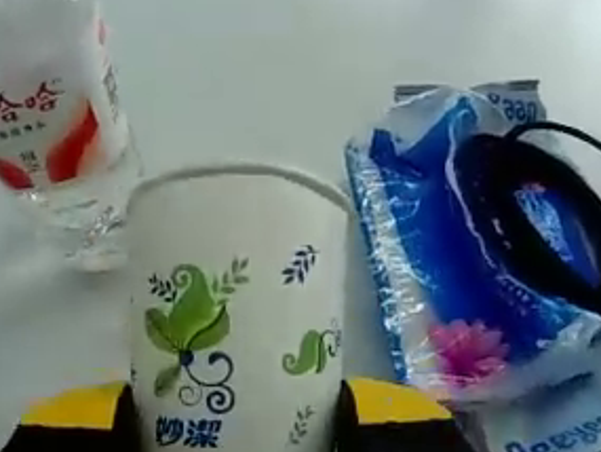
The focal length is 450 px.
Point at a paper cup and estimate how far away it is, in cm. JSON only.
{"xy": [235, 246], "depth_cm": 9.8}
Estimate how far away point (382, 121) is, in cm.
19.8
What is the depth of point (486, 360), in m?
0.13
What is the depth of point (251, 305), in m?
0.09
